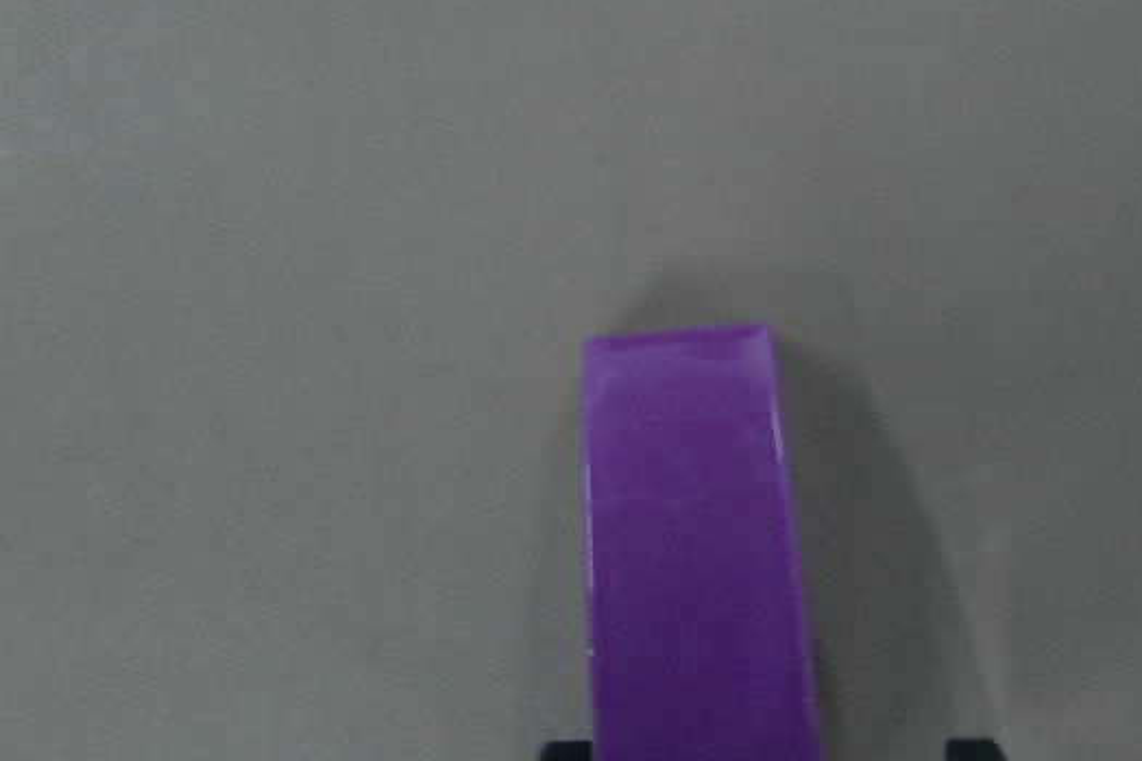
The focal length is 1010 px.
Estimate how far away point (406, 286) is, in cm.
18.9
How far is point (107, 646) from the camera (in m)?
0.182
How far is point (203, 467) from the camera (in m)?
0.185
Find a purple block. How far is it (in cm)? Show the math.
Pixel: (700, 639)
Opposite edges: (589, 553), (793, 542)
Span in pixels = √((793 - 589)² + (553 - 542)²) = 204 px
Physical span ≈ 3.0 cm
Depth = focal length × physical span / span in pixels = 1010 × 3.0 / 204 = 14.9 cm
